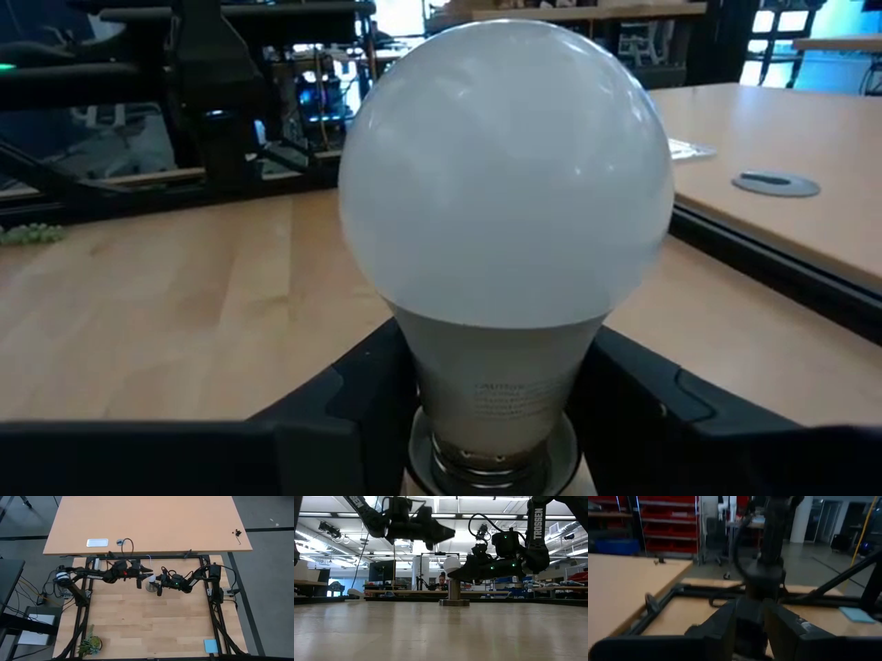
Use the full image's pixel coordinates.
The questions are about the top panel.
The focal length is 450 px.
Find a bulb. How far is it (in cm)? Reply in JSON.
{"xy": [506, 193], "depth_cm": 5.7}
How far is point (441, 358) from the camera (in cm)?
7.2
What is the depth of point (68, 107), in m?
0.773
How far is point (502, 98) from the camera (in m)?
0.058
